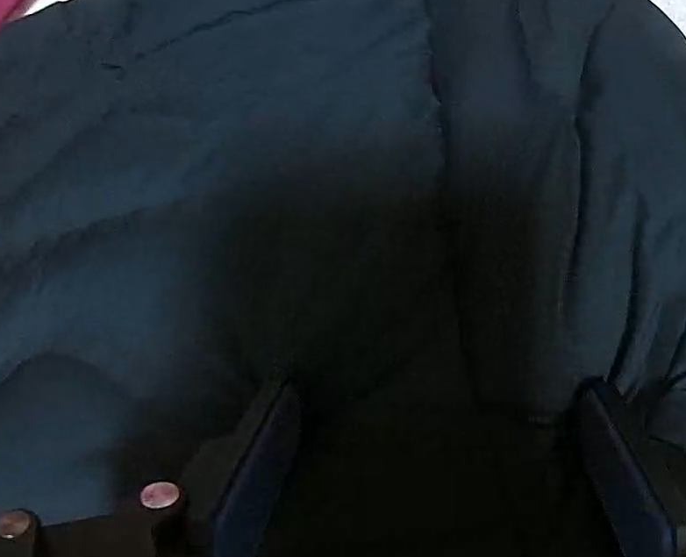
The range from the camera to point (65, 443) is 14cm.
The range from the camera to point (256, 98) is 16cm.
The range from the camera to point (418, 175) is 14cm.
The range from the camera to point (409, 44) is 15cm.
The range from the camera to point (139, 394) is 14cm.
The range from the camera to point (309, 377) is 13cm.
